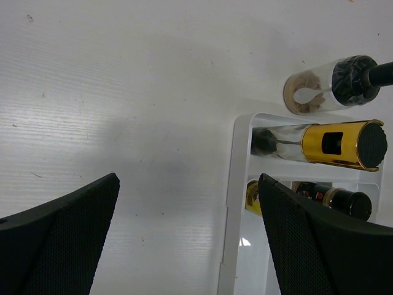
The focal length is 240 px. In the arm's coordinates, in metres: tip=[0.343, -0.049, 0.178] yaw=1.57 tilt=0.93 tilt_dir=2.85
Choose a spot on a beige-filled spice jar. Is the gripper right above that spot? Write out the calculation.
Beige-filled spice jar: pixel (313, 92)
Where the gripper would land: (145, 161)
Error right in the image ≈ 0.215 m
Error up in the image ≈ 0.092 m
Image right, in the arm's axes = (cos(yaw), sin(yaw)) = (cos(1.57), sin(1.57)) = (0.001, 1.000)
Image up, in the arm's axes = (-sin(yaw), cos(yaw)) = (-1.000, 0.001)
Move = error right · image right + error up · image up = 0.215 · (0.001, 1.000) + 0.092 · (-1.000, 0.001) = (-0.092, 0.215) m
Target = tip + move = (0.343, -0.049) + (-0.092, 0.215) = (0.251, 0.166) m
Distance to move = √((-0.092)² + 0.215²) = 0.234 m
Lined up (within 0.02 m)? 0.234 ≥ 0.02, so no
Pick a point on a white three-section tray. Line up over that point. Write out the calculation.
White three-section tray: pixel (238, 185)
Where the gripper would land: (145, 161)
Error right in the image ≈ 0.118 m
Error up in the image ≈ -0.032 m
Image right, in the arm's axes = (cos(yaw), sin(yaw)) = (cos(1.57), sin(1.57)) = (0.001, 1.000)
Image up, in the arm's axes = (-sin(yaw), cos(yaw)) = (-1.000, 0.001)
Move = error right · image right + error up · image up = 0.118 · (0.001, 1.000) + (-0.032) · (-1.000, 0.001) = (0.032, 0.118) m
Target = tip + move = (0.343, -0.049) + (0.032, 0.118) = (0.375, 0.069) m
Distance to move = √(0.032² + 0.118²) = 0.122 m
Lined up to begin with (within 0.02 m)? 0.122 ≥ 0.02, so no
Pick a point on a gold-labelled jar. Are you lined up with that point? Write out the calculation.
Gold-labelled jar: pixel (334, 145)
Where the gripper would land: (145, 161)
Error right in the image ≈ 0.139 m
Error up in the image ≈ 0.020 m
Image right, in the arm's axes = (cos(yaw), sin(yaw)) = (cos(1.57), sin(1.57)) = (0.001, 1.000)
Image up, in the arm's axes = (-sin(yaw), cos(yaw)) = (-1.000, 0.001)
Move = error right · image right + error up · image up = 0.139 · (0.001, 1.000) + 0.020 · (-1.000, 0.001) = (-0.020, 0.139) m
Target = tip + move = (0.343, -0.049) + (-0.020, 0.139) = (0.323, 0.090) m
Distance to move = √((-0.020)² + 0.139²) = 0.140 m
Lined up (within 0.02 m)? 0.140 ≥ 0.02, so no
